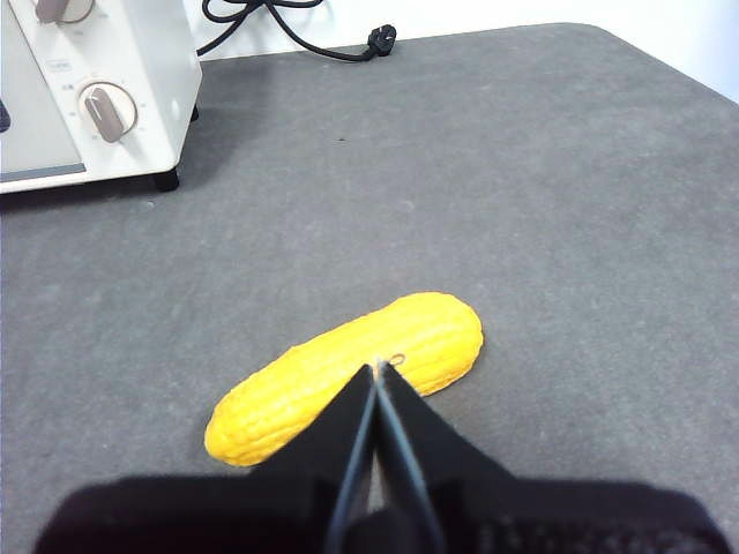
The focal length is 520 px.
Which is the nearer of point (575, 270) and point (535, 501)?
point (535, 501)

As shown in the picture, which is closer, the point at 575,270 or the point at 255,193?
the point at 575,270

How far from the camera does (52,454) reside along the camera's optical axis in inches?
9.55

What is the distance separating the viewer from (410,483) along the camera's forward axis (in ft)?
0.275

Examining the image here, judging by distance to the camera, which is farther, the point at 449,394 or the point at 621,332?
the point at 621,332

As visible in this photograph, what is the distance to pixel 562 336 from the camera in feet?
0.931

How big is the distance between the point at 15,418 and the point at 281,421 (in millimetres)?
148

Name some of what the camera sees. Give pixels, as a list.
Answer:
- yellow corn cob (348, 374)

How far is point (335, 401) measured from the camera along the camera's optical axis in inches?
4.16

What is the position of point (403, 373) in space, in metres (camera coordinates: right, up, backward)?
(0.011, -0.044, -0.231)

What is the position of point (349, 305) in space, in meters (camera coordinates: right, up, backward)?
(-0.018, -0.018, -0.311)

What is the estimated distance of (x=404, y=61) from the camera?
0.649m

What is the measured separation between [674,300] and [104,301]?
0.341 metres

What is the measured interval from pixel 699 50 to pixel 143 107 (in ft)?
2.663

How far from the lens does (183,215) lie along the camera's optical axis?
396 mm

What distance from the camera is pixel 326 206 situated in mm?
398

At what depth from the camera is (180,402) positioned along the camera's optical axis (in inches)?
10.30

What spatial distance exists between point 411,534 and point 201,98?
0.588 metres
